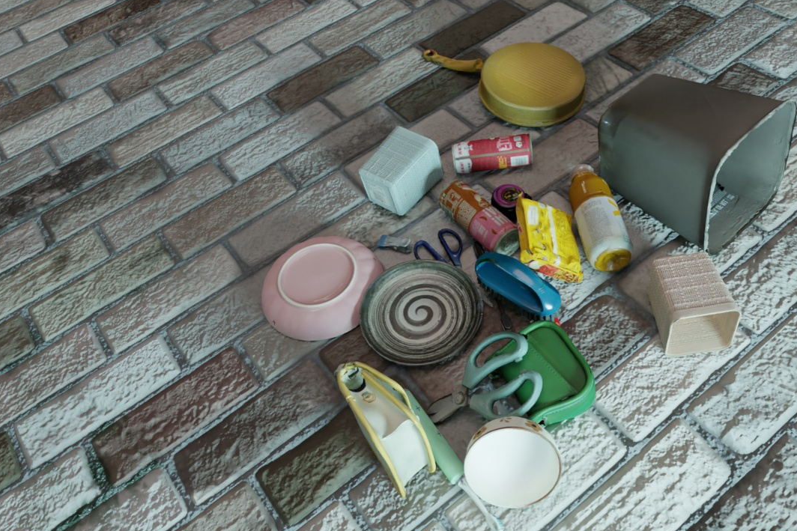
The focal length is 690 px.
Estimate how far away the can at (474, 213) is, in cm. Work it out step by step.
Edges: (445, 188), (516, 251)
Physical size across the view: about 14.8 cm
Apparent size = sqrt((516 - 445)^2 + (251 - 188)^2) = 95 px
Depth = focal length * physical size / apparent size = 690 * 14.8 / 95 = 107.5 cm
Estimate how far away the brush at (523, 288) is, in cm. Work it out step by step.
Edges: (477, 258), (559, 308)
Physical size across the view: about 13.5 cm
Apparent size = sqrt((559 - 477)^2 + (308 - 258)^2) = 96 px
Depth = focal length * physical size / apparent size = 690 * 13.5 / 96 = 97.0 cm
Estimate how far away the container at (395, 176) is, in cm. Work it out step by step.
Edges: (430, 139), (373, 202)
Physical size across the view: about 14.2 cm
Apparent size = sqrt((430 - 373)^2 + (202 - 139)^2) = 85 px
Depth = focal length * physical size / apparent size = 690 * 14.2 / 85 = 115.3 cm
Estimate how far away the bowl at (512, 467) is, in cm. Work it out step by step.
Edges: (463, 462), (561, 462)
Physical size across the view: about 11.7 cm
Apparent size = 561 - 463 = 98 px
Depth = focal length * physical size / apparent size = 690 * 11.7 / 98 = 82.4 cm
